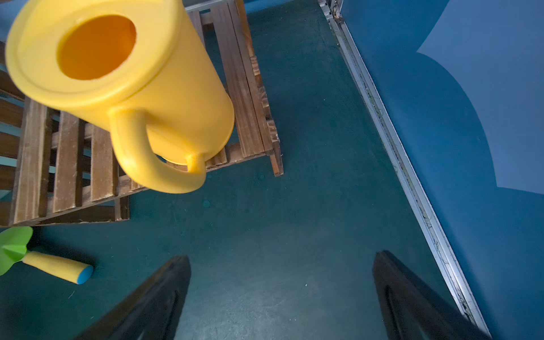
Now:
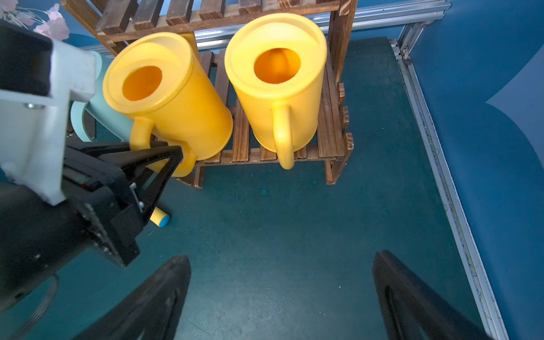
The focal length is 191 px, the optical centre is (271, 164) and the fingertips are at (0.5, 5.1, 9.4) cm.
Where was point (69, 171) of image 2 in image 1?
out of view
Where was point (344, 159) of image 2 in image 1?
[276, 152]
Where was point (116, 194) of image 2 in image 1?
out of view
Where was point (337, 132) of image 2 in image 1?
[261, 121]
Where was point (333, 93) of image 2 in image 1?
[250, 71]
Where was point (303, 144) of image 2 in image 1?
[220, 146]
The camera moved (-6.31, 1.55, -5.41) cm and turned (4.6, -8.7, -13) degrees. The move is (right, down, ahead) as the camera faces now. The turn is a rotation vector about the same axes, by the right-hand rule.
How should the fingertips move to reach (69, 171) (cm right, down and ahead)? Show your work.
Same point in image 1: out of view, so can't triangulate
Depth by eye ≈ 12.9 cm
Right of the camera = (x - centre x) × depth / focal length = (69 - 271) × 12.9 / 191 = -13.6 cm
Down from the camera = (y - centre y) × depth / focal length = (171 - 164) × 12.9 / 191 = 0.5 cm
From the fingertips = (right, down, depth) - fingertips = (-13.6, 0.5, 12.9) - (0.5, 5.1, 9.4) = (-14.1, -4.6, 3.5) cm
Between the fingers? no
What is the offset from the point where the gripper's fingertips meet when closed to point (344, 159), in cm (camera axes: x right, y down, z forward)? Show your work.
Same point in image 1: (276, 152)
Lens distortion: small
Corrected for the turn = (276, 152) rotated by (-4.6, 8.7, 13) degrees = (306, 172)
Shift in x = 306 - 344 = -38 px
Pixels from centre = 306 - 271 = 35 px
Depth = (focal length × move right - pixels from centre × move ahead) / shift = (191 × (-6.31) - 35 × (-5.41)) / (-38) = (-1205.21 - (-189.35)) / (-38) = -1015.86 / (-38) = 26.7 cm
Right of the camera = (x - centre x) × depth / focal length = (344 - 271) × 26.7 / 191 = 10.2 cm
Down from the camera = (y - centre y) × depth / focal length = (159 - 164) × 26.7 / 191 = -0.7 cm
From the fingertips = (right, down, depth) - fingertips = (10.2, -0.7, 26.7) - (0.5, 5.1, 9.4) = (9.7, -5.8, 17.3) cm
Between the fingers? no
